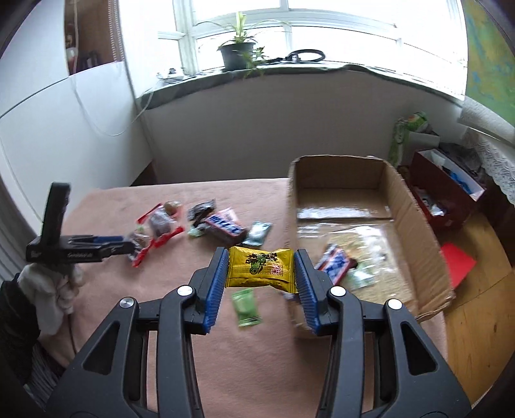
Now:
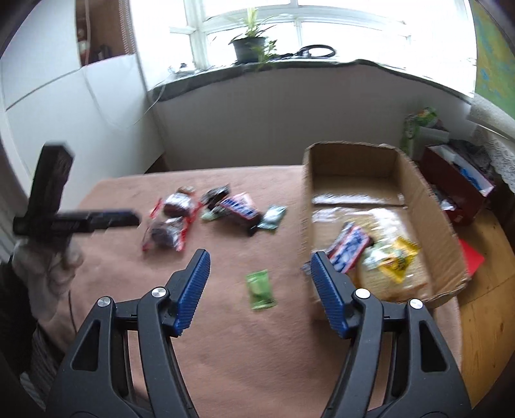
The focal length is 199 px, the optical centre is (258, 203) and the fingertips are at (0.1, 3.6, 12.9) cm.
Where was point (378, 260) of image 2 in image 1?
[361, 280]
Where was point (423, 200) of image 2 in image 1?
[410, 214]
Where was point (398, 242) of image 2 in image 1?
[383, 261]
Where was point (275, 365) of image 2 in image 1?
[260, 379]
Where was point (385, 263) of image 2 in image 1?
[368, 283]
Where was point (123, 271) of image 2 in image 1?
[113, 287]
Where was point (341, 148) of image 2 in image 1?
[327, 161]
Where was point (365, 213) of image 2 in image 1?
[350, 230]
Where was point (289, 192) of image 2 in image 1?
[274, 206]
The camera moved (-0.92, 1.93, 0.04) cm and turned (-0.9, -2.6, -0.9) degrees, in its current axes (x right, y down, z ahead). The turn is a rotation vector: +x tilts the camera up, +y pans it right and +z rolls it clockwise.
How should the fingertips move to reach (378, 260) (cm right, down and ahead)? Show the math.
Match in image 1: (361, 280)
Lens distortion: too large to triangulate
Depth ≈ 15.6 cm
Right of the camera ≈ 11.2 cm
Down from the camera ≈ 5.3 cm
Offset = (right, down, depth) - fingertips = (11.2, 5.3, 15.6) - (0.1, 3.6, 12.9) = (11.1, 1.7, 2.7) cm
Between the fingers? no
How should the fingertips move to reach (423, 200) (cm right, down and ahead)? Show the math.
Match in image 1: (410, 214)
Lens distortion: too large to triangulate
Depth ≈ 20.2 cm
Right of the camera ≈ 22.4 cm
Down from the camera ≈ -0.4 cm
Offset = (right, down, depth) - fingertips = (22.4, -0.4, 20.2) - (0.1, 3.6, 12.9) = (22.3, -4.0, 7.3) cm
Between the fingers? no
